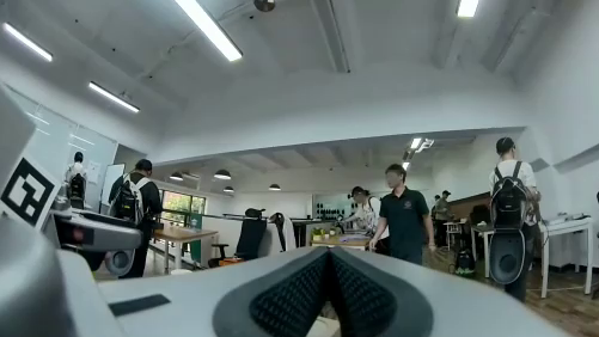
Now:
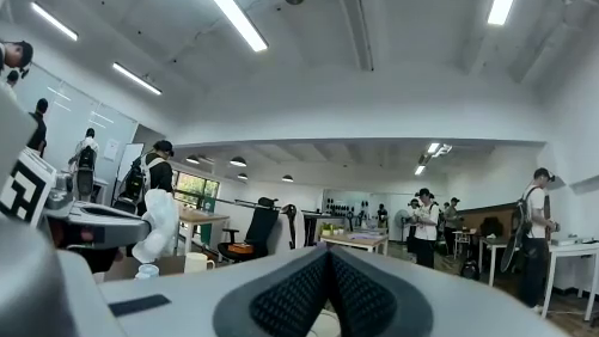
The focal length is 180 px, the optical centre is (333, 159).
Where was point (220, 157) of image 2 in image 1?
[204, 171]
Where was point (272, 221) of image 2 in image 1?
[260, 232]
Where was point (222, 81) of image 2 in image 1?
[200, 94]
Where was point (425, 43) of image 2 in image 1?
[398, 41]
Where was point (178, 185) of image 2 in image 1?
[164, 204]
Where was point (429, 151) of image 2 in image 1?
[412, 146]
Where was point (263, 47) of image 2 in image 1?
[238, 56]
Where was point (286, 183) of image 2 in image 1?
[273, 192]
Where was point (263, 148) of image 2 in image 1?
[246, 159]
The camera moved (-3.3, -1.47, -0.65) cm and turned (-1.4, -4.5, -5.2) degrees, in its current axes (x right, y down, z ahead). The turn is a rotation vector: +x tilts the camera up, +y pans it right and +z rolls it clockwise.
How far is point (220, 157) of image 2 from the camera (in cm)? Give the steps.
Match in image 1: (204, 171)
Lens distortion: too large to triangulate
Estimated depth ≈ 576.3 cm
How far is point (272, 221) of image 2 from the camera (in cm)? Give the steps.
Match in image 1: (260, 232)
Lens distortion: small
Without the rotation = (260, 232) rotated by (1.4, 4.5, 5.2) degrees = (271, 219)
Disparity in y = 219 - 221 = -2 px, too small to triangulate
Estimated depth ≈ 224.5 cm
